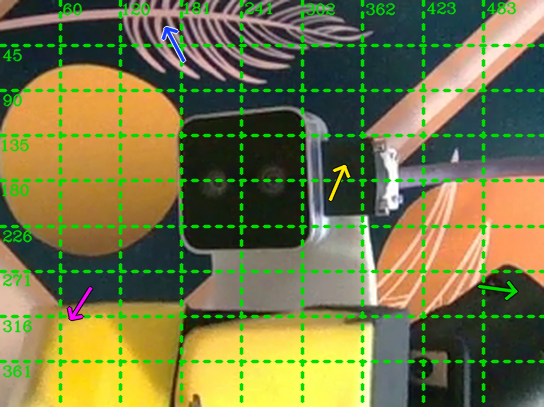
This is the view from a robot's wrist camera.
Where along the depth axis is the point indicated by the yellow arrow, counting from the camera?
21.3 cm.
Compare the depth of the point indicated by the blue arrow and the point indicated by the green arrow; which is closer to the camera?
The point indicated by the green arrow.
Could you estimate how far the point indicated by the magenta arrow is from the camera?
14.0 cm.
